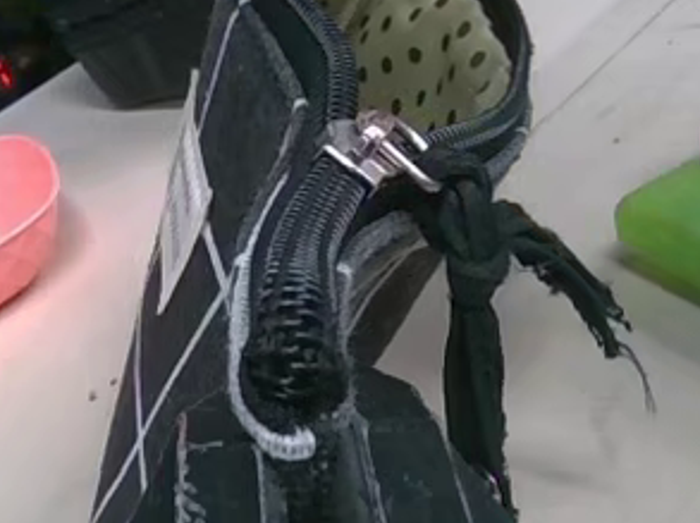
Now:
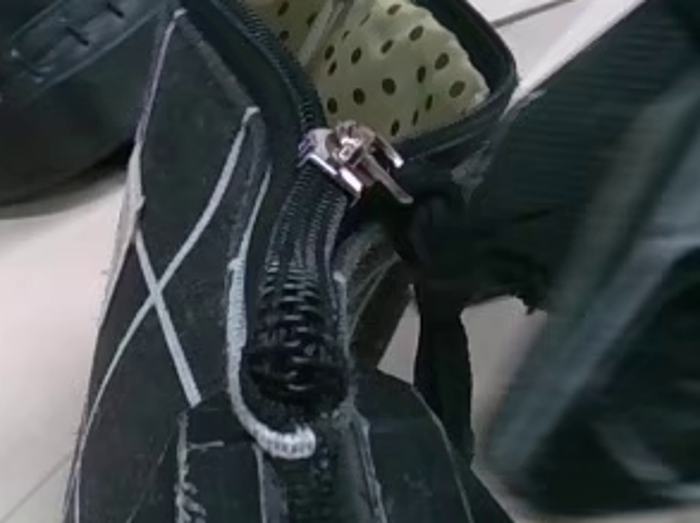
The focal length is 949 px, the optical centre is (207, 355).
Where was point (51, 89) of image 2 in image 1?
out of view
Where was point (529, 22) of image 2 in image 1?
out of view
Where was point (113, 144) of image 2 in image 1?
hidden
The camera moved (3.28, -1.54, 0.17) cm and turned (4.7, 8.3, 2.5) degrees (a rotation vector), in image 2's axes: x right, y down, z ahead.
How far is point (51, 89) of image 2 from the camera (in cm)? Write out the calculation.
In image 1: out of view, so can't triangulate
Depth ≈ 40.4 cm
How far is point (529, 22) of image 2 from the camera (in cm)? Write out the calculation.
In image 1: out of view, so can't triangulate
Depth ≈ 41.4 cm
